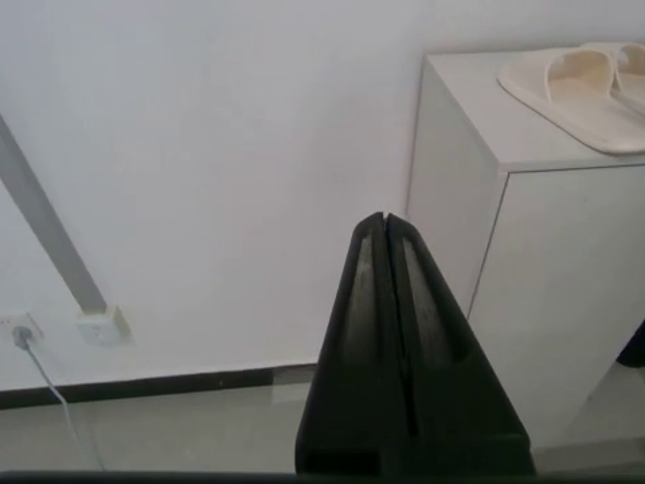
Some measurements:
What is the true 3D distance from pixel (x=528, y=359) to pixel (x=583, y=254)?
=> 18 cm
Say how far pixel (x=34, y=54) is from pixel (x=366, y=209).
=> 43 cm
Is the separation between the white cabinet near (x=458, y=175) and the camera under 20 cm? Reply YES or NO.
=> NO
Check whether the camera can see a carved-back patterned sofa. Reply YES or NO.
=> NO
